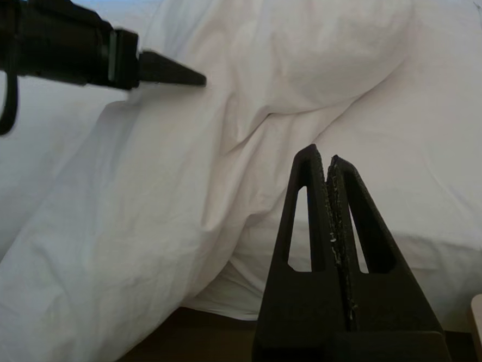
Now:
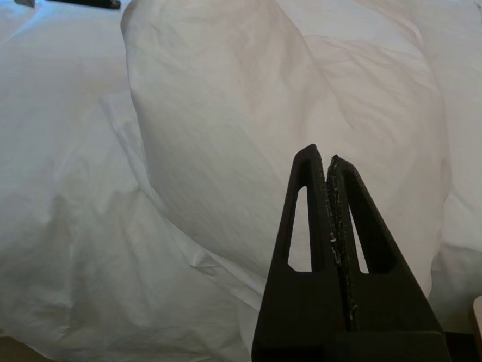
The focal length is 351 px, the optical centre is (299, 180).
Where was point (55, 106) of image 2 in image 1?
[54, 104]
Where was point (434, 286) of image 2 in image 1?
[432, 284]
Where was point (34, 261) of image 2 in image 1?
hidden
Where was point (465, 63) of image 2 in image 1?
[464, 63]
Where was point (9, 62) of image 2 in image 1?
hidden
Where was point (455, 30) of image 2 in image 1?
[453, 30]
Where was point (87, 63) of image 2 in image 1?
hidden
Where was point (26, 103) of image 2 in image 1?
[25, 100]
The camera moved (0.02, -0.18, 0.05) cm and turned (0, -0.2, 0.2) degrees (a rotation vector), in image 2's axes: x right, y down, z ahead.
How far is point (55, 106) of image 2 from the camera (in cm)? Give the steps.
Match in image 1: (54, 104)
Lens distortion: small
With the camera's turn undone = (54, 104) rotated by (0, 0.2, -0.2) degrees = (56, 105)
Disparity in x = 56 - 55 = 1 px, too small to triangulate
Estimated depth ≈ 51.5 cm
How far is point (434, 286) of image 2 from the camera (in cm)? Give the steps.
Match in image 1: (432, 284)
Lens distortion: small
With the camera's turn undone = (432, 284) rotated by (0, 0.2, -0.2) degrees = (434, 284)
Disparity in y = 284 - 286 = -2 px, too small to triangulate
Estimated depth ≈ 46.7 cm
